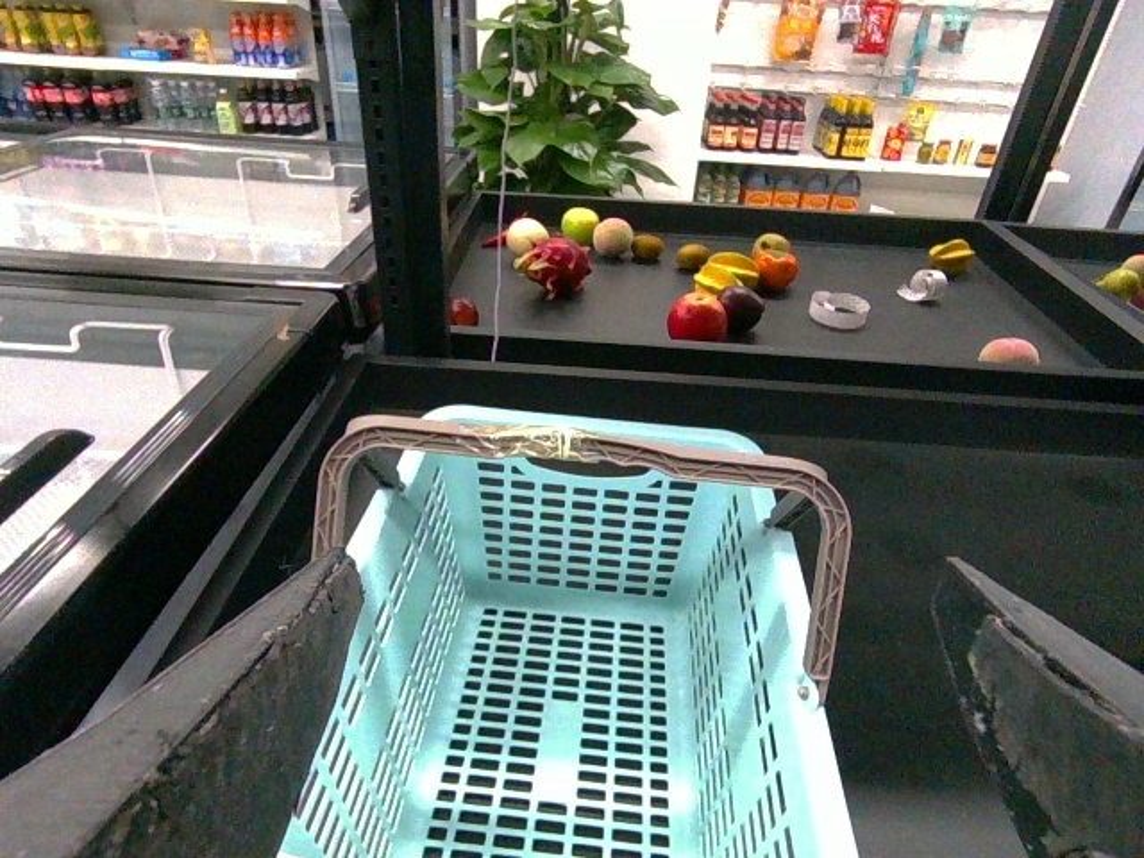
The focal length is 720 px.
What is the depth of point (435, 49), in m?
0.789
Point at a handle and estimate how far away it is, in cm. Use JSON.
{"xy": [399, 433], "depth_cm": 39.1}
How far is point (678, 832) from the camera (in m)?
0.525
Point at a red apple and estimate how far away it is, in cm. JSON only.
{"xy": [698, 317], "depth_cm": 116.5}
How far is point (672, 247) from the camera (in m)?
1.623
